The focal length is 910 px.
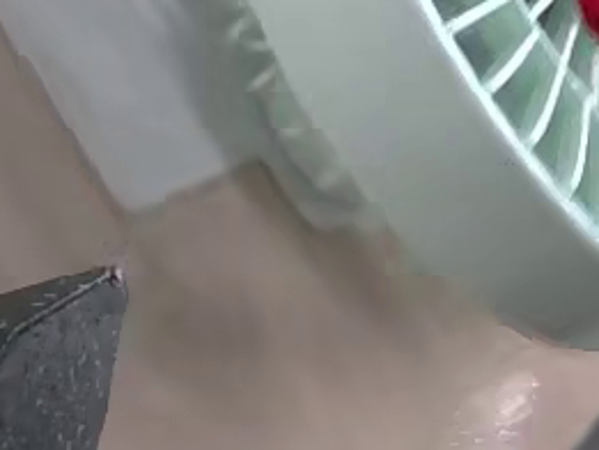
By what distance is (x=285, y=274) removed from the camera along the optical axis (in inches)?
7.30

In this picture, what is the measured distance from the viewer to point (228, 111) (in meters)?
0.19

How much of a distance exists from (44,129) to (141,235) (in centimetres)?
2.5

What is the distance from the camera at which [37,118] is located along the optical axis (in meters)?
0.17

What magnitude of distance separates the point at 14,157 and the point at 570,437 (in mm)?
143

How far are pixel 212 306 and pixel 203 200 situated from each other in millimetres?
22

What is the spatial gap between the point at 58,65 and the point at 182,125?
0.086 ft

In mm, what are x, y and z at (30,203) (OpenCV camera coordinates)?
(-46, -4, 160)

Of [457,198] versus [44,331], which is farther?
[457,198]

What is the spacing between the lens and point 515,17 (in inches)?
5.00

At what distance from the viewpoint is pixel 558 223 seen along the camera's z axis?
0.395 ft

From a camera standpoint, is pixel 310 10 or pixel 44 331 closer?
pixel 44 331

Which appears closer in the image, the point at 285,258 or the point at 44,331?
the point at 44,331

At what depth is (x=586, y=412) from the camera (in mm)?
224

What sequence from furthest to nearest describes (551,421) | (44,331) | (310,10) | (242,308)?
(551,421) > (242,308) > (310,10) > (44,331)

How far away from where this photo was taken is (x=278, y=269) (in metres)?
0.18

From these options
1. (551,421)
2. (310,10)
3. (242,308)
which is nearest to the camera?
(310,10)

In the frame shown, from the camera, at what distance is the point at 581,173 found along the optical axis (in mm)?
129

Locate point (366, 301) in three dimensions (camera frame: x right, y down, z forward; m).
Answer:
(0.015, 0.016, 0.195)

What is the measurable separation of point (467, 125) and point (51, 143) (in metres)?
0.08

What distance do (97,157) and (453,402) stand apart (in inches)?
3.64

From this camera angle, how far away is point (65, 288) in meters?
0.09

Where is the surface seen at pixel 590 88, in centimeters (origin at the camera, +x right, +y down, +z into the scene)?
(4.6, -2.2, 14.0)
